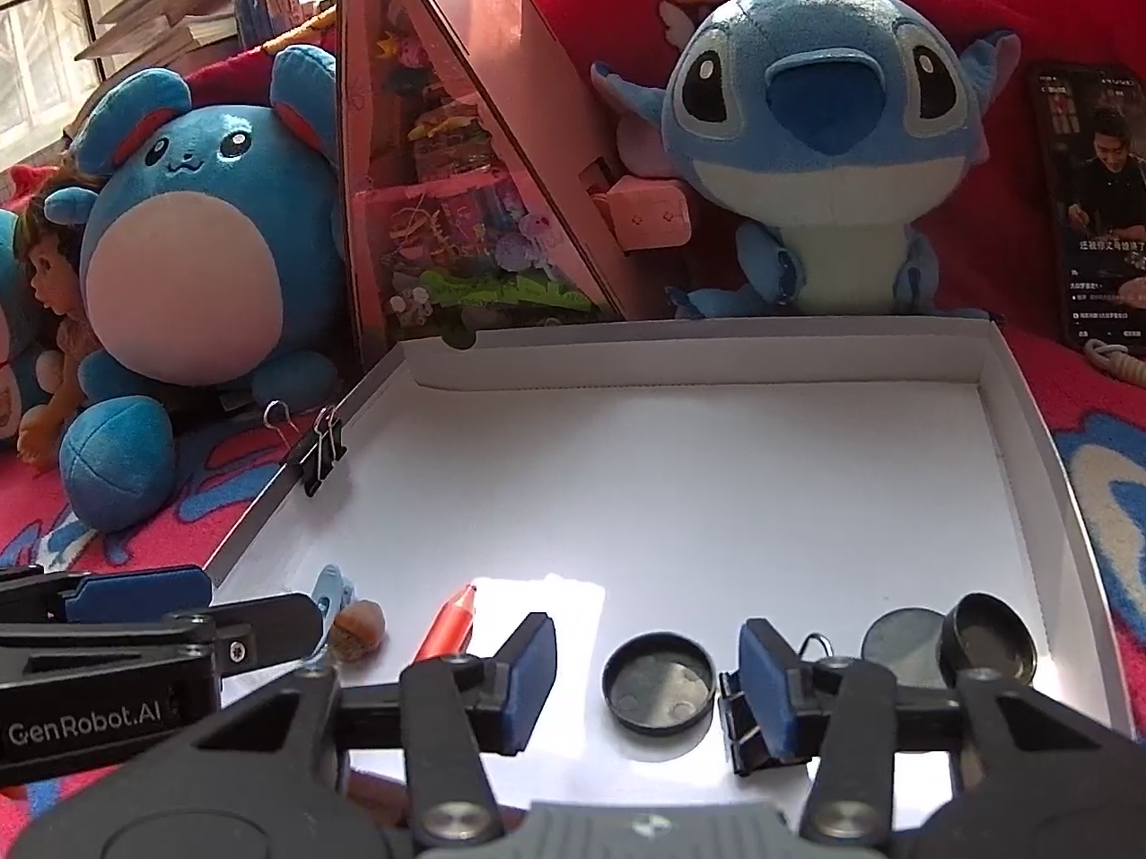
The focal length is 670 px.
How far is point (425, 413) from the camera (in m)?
0.330
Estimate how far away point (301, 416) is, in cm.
36.2
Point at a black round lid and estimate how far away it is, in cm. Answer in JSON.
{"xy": [660, 679], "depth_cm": 19.3}
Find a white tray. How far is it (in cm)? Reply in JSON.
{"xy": [799, 473], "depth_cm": 25.6}
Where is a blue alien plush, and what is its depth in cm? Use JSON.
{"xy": [814, 108], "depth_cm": 23.0}
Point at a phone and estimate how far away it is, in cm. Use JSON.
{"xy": [1093, 112], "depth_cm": 27.2}
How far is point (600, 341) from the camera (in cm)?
31.3
